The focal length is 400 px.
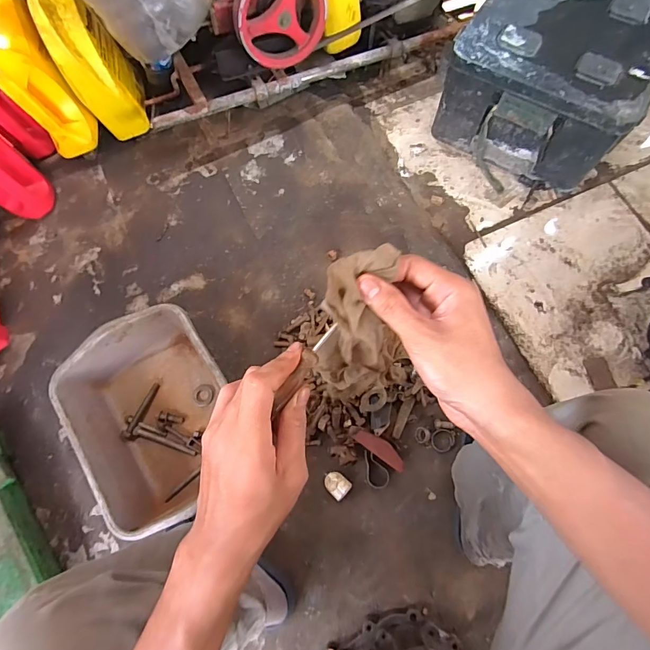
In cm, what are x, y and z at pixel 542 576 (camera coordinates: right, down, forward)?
(18.6, 21.4, 35.2)

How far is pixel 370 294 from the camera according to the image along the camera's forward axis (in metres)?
0.262

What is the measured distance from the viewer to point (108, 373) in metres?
0.778

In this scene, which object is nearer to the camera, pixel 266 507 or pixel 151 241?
pixel 266 507

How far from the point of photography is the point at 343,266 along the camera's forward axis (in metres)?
0.257

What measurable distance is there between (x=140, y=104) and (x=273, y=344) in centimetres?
66.8

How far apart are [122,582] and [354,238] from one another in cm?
70.5

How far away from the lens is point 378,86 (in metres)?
1.011

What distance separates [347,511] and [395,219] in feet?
1.951

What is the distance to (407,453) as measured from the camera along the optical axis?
2.423 feet

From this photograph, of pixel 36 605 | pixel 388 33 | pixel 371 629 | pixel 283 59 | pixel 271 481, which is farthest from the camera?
pixel 388 33

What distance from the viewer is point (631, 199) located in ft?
2.921

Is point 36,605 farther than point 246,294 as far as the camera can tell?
No

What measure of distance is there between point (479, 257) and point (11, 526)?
1.004 meters

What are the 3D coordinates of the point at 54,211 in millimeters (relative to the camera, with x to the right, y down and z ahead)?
(-643, -273, 947)

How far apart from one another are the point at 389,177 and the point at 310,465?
2.123ft

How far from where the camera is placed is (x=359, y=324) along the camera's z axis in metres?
0.270

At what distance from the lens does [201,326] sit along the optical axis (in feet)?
2.759

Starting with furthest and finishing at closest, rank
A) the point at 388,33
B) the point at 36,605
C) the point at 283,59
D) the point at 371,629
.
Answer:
the point at 388,33 > the point at 283,59 > the point at 371,629 > the point at 36,605

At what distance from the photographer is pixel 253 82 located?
84.9 centimetres

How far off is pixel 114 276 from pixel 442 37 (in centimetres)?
93.8

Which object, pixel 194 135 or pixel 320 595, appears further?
pixel 194 135

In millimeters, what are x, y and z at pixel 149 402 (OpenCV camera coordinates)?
(-342, 150, 793)
